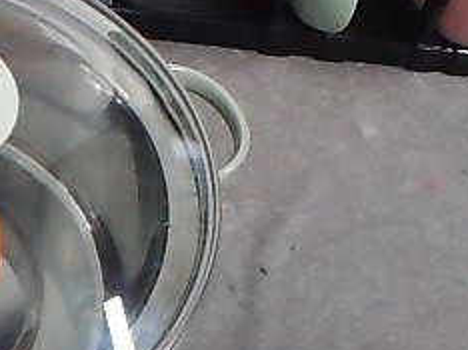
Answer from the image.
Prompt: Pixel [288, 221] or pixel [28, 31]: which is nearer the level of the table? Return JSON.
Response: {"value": "pixel [288, 221]"}

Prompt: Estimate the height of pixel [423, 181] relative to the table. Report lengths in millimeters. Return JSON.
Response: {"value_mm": 0}

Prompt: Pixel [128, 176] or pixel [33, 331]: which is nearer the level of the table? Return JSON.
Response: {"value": "pixel [33, 331]"}

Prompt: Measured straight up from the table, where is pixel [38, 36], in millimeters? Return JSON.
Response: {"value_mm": 120}

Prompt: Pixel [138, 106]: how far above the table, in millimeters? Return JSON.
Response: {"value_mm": 124}

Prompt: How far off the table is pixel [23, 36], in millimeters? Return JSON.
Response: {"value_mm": 117}

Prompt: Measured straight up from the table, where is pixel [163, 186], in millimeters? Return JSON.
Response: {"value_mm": 121}

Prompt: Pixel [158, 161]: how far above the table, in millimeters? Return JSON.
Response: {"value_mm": 122}

